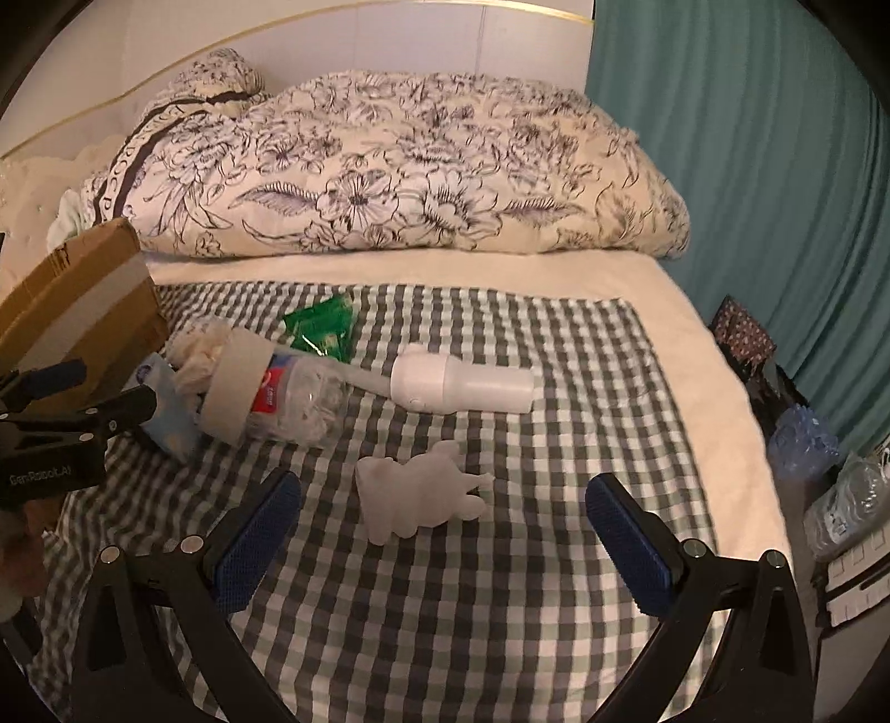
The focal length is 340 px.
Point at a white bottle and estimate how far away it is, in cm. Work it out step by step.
Pixel: (462, 387)
Edges: (391, 372), (532, 404)
Size in pixels = √((532 − 391)² + (404 − 372)²) = 145 px
Actual size ≈ 10.0 cm
Distance from the camera = focal length × actual size / size in pixels = 340 × 10.0 / 145 = 23.4 cm
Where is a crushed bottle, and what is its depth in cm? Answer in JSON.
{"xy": [301, 401], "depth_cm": 19.8}
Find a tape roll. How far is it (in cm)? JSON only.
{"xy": [234, 384], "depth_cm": 18.3}
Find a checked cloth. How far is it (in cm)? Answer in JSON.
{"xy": [501, 612], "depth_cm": 15.1}
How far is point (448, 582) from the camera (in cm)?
16.4
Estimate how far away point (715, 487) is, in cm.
19.2
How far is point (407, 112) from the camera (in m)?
0.483
